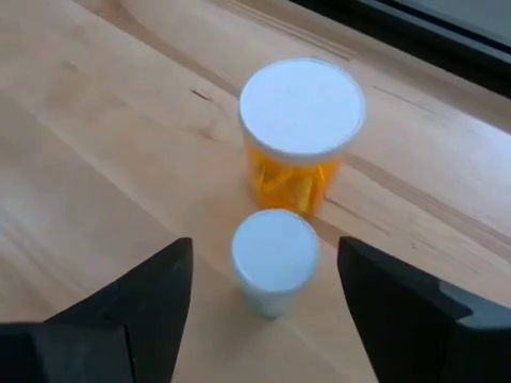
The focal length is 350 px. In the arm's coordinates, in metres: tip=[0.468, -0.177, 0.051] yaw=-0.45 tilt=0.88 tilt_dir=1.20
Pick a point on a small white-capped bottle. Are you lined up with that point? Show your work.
Small white-capped bottle: at (275, 261)
Spot straight below the gripper: (272, 256)
Offset right in the image ≈ 0.001 m
Offset up in the image ≈ -0.002 m
Image right, in the arm's axes = (cos(yaw), sin(yaw)) = (cos(-0.45), sin(-0.45)) = (0.900, -0.435)
Image up, in the arm's axes = (-sin(yaw), cos(yaw)) = (0.435, 0.900)
Move = offset right * image right + offset up * image up = 0.001 * (0.900, -0.435) + (-0.002) * (0.435, 0.900) = (0.000, -0.002) m
Goal = tip + move = (0.468, -0.177) + (0.000, -0.002) = (0.468, -0.179) m
Distance to move = sqrt(0.000^2 + (-0.002)^2) = 0.002 m
Lined up (within 0.02 m)? 0.002 < 0.02, so yes
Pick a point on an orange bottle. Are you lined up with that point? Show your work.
Orange bottle: at (300, 134)
Spot straight below the gripper: (272, 256)
Offset right in the image ≈ 0.011 m
Offset up in the image ≈ 0.037 m
Image right, in the arm's axes = (cos(yaw), sin(yaw)) = (cos(-0.45), sin(-0.45)) = (0.900, -0.435)
Image up, in the arm's axes = (-sin(yaw), cos(yaw)) = (0.435, 0.900)
Move = offset right * image right + offset up * image up = 0.011 * (0.900, -0.435) + 0.037 * (0.435, 0.900) = (0.026, 0.029) m
Goal = tip + move = (0.468, -0.177) + (0.026, 0.029) = (0.494, -0.148) m
Distance to move = sqrt(0.026^2 + 0.029^2) = 0.039 m
Lined up (within 0.02 m)? 0.039 >= 0.02, so no
